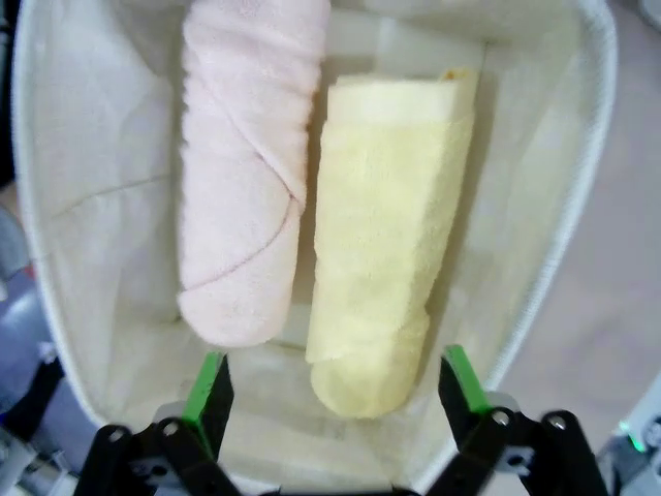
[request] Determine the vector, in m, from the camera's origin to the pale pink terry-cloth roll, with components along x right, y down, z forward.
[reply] (-0.035, -0.094, 0.155)
